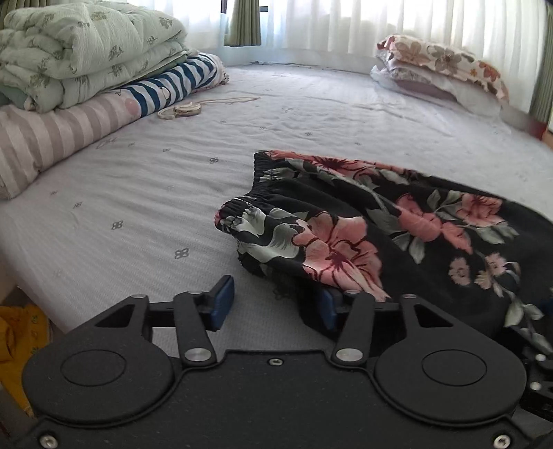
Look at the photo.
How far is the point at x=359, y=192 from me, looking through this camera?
The depth is 0.211 m.

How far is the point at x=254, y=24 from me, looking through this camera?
The depth is 1.361 m.

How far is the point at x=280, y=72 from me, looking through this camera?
The depth is 1.207 m.

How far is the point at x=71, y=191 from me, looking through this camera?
The depth is 0.269 m.

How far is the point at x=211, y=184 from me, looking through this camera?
The depth is 0.286 m.

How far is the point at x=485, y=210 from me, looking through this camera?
The depth is 0.243 m.

